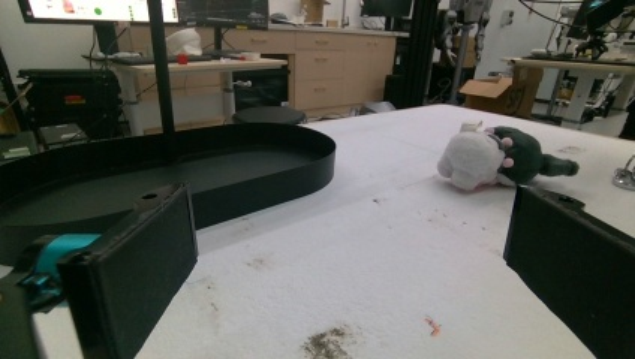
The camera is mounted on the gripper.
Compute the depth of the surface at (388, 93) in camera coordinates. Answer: 3.30 m
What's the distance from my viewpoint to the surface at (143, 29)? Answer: 2.03 m
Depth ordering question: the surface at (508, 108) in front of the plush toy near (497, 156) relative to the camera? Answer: no
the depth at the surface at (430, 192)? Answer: 0.31 m
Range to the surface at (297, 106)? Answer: 3.05 m
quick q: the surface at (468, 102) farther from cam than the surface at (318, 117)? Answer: no
